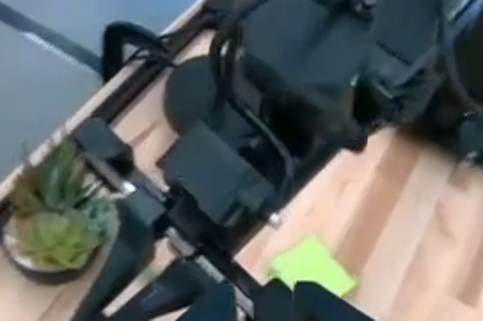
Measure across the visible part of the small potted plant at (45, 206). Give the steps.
Actual size: about 11.4 cm
Endpoints: (19, 172), (90, 265)
Size in the image = sqrt((90 - 19)^2 + (265 - 172)^2) = 117 px
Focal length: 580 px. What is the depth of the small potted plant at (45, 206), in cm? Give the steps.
Depth = focal length * actual size / size in the image = 580 * 11.4 / 117 = 56.5 cm
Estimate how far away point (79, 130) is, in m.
0.347
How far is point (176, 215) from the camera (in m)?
0.331
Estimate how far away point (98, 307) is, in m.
0.330
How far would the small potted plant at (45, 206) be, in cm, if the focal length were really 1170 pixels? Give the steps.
Depth = focal length * actual size / size in the image = 1170 * 11.4 / 117 = 114.0 cm
